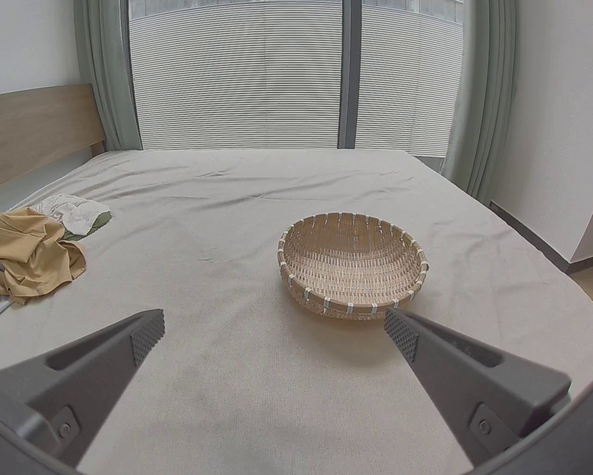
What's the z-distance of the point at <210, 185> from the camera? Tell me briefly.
That's 838 mm.
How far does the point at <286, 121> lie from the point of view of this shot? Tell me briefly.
About 1369 mm from the camera.
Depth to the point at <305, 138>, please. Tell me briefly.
The depth is 1437 mm.
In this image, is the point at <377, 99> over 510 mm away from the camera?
Yes.
